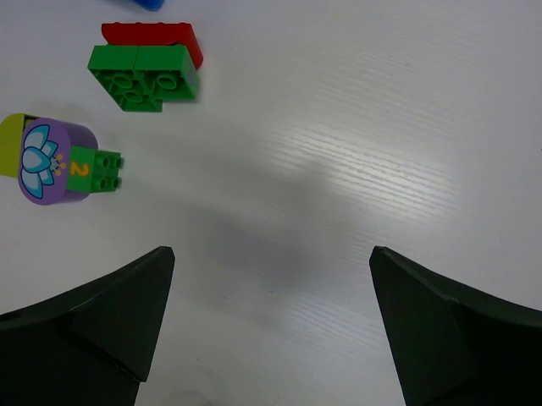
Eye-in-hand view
Depth estimate for point 240,76, please. Answer in centimeters.
Answer: 24.6
How far back from the lens is point 335,179 in centimeters?
Answer: 24.6
hey which is further back, point 12,300 or point 65,162
Answer: point 12,300
So how far away from us is point 470,93 in this picture in centimeters?
Answer: 23.1
So how far away from us is point 322,320 in this picture in centimeters?
Answer: 25.8
How far does the camera sit from point 228,200 in centimeters?
Answer: 25.6
Straight-line distance, point 470,93 to point 240,76 in centimeters?
Answer: 16.5
